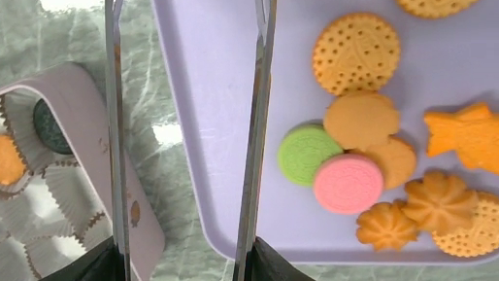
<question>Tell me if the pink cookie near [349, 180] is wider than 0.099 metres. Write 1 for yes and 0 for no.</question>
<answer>0</answer>
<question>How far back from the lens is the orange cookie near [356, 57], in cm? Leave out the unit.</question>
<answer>21.6</answer>
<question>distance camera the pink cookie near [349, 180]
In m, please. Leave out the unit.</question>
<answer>0.251</answer>
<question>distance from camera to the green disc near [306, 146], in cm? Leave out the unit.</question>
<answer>25.4</answer>
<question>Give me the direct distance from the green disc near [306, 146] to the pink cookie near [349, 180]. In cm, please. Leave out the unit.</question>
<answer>3.6</answer>
